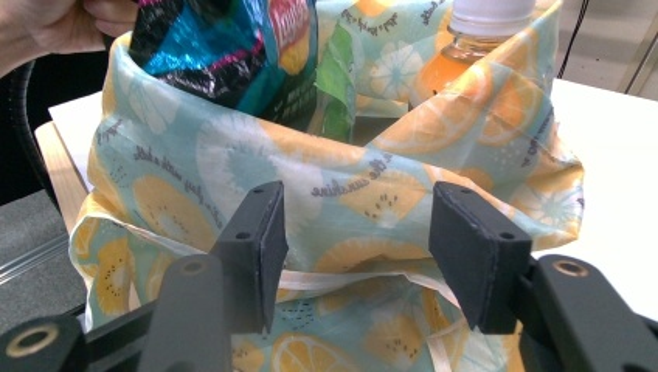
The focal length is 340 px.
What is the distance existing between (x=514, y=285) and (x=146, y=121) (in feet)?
0.430

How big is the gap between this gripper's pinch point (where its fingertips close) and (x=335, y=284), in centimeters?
2.9

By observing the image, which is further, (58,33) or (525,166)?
(58,33)

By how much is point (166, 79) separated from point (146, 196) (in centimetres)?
5.8

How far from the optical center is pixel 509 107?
0.108m

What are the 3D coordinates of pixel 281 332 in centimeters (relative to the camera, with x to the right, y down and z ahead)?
(-2.0, 6.3, 14.3)

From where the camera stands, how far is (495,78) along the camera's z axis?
0.101 meters

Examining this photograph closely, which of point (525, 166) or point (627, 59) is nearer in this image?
point (525, 166)

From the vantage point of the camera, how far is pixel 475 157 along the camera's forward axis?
4.61 inches

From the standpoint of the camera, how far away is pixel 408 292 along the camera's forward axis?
0.469 ft

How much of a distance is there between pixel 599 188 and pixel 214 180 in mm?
304

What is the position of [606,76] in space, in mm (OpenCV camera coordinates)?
(1032, -406, 1244)

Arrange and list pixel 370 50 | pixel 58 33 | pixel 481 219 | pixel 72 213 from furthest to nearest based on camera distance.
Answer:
pixel 72 213, pixel 58 33, pixel 370 50, pixel 481 219

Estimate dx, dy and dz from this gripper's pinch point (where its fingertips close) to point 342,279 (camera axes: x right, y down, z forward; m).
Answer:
(-0.004, 0.026, 0.004)

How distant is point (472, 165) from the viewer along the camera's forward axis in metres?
0.120

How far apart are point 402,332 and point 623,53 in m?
1.539

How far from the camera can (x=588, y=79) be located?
4.206 feet

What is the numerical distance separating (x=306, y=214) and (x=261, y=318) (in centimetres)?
4.2

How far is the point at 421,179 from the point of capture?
0.319 feet

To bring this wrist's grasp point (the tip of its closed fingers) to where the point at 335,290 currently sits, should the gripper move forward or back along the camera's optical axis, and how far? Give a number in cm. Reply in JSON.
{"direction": "forward", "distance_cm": 2.7}

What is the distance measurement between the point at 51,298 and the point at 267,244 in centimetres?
137.6

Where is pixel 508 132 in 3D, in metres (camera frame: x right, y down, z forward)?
(0.061, -0.018, 0.113)

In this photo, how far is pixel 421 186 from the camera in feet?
0.320

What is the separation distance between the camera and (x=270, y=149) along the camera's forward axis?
110mm

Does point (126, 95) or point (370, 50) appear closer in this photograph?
point (126, 95)

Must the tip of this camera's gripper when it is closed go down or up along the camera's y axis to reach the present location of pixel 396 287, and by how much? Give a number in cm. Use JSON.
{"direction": "down", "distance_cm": 3.6}

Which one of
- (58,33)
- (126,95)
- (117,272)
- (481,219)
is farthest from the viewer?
(58,33)
